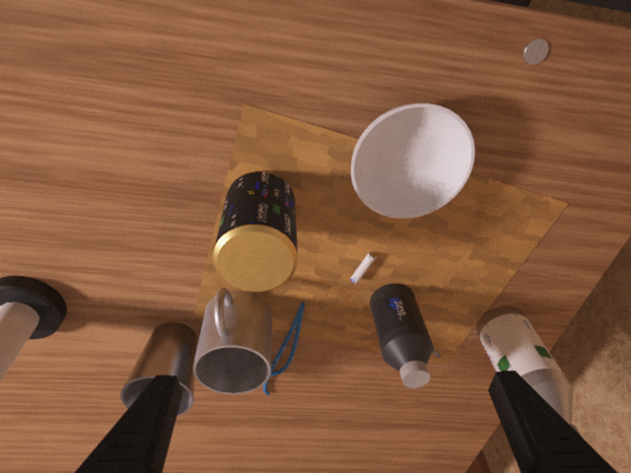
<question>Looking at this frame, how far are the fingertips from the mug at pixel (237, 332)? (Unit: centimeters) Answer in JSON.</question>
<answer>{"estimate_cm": 35.2}</answer>
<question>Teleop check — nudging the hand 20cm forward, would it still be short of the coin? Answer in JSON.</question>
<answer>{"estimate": true}</answer>
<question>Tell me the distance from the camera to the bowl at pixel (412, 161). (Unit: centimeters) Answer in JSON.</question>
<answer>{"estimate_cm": 43.5}</answer>
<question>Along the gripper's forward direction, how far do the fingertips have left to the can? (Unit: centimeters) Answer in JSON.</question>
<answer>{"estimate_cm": 20.0}</answer>
